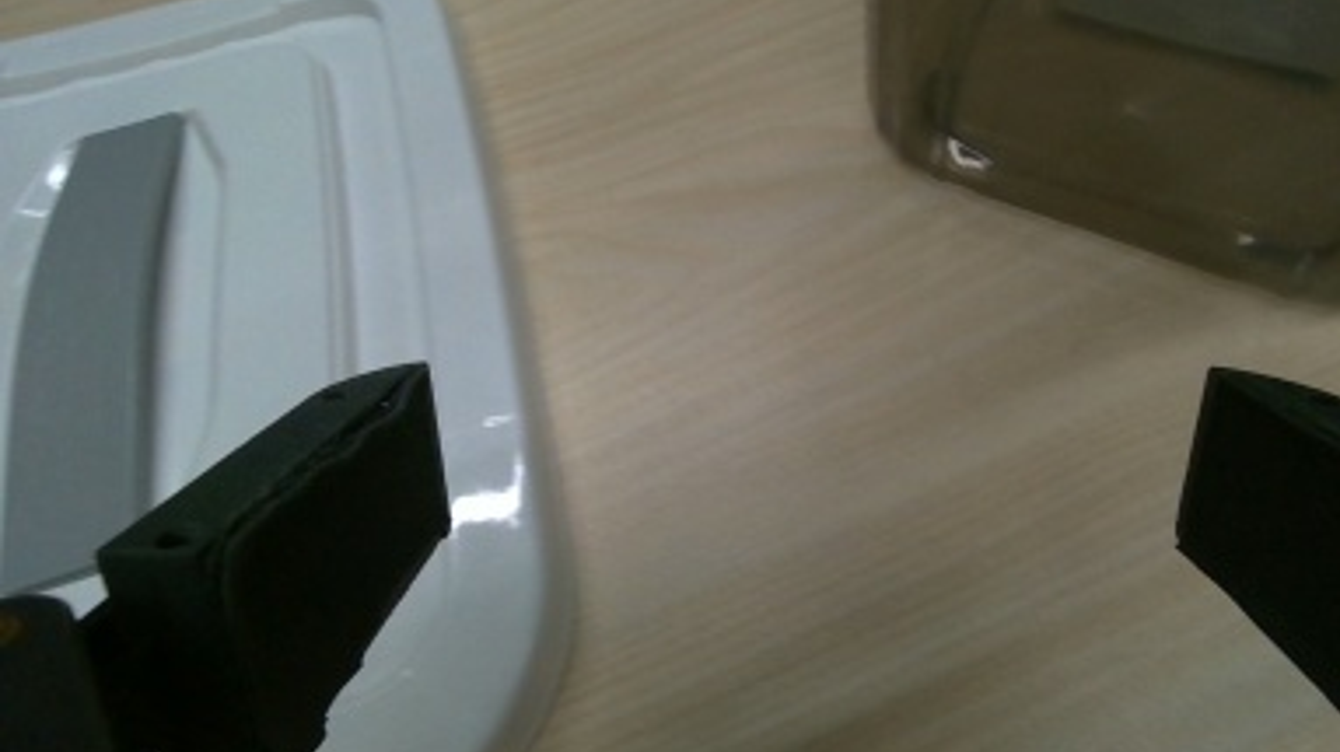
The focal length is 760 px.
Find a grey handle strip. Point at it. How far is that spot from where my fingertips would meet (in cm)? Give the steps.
Where the fingertips would meet: at (806, 404), depth ≈ 11.4 cm
Grey handle strip: at (85, 358), depth ≈ 16.7 cm
Forward = object depth - fingertip depth = 16.7 - 11.4 = 5.3 cm
Right of the fingertips ≈ -15.5 cm
Down from the fingertips ≈ -0.6 cm
Total distance = √(forward² + right² + down²) = √(5.3² + (-15.5)² + (-0.6)²) = 16.4 cm
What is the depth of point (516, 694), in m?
0.136
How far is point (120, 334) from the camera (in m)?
0.169
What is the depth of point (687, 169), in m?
0.196
